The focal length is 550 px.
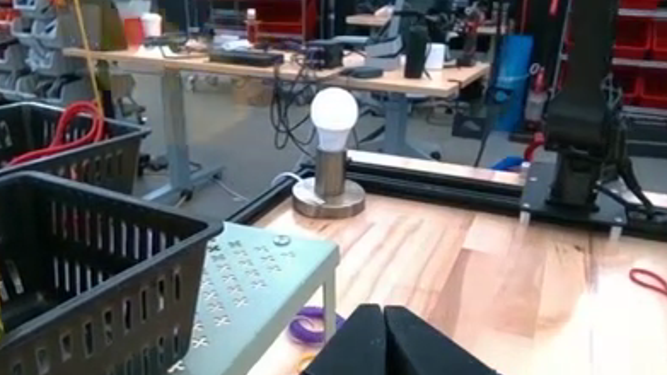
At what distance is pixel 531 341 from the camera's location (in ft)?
1.539

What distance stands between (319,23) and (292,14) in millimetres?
255

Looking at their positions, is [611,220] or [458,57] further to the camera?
[458,57]

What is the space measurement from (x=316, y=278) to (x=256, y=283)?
1.25 inches

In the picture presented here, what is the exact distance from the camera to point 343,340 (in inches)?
3.38

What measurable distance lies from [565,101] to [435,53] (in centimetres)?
158.1

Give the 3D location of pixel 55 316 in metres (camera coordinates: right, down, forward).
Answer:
(-0.070, 0.032, 0.135)

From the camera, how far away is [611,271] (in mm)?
588

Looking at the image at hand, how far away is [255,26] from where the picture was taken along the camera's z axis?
3025mm

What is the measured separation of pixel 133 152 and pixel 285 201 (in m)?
0.456

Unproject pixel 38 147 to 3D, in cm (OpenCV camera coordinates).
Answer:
(-18.2, -2.4, 34.2)

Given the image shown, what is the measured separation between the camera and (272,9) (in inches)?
189.45

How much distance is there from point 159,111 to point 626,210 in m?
3.300

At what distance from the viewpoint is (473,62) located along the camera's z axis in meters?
2.393

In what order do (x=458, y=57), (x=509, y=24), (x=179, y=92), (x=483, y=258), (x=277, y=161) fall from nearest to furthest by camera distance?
1. (x=483, y=258)
2. (x=458, y=57)
3. (x=179, y=92)
4. (x=277, y=161)
5. (x=509, y=24)

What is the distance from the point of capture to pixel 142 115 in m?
3.535

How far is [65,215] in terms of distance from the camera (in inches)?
8.71

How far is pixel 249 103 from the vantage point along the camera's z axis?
14.175 ft

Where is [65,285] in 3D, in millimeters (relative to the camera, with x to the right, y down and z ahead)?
(-113, 41, 228)

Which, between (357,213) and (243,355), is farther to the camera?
(357,213)

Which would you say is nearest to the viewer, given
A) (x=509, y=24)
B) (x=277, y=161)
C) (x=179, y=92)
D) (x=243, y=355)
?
(x=243, y=355)

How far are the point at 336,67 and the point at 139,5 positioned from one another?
1.096 metres

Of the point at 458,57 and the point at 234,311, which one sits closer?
the point at 234,311
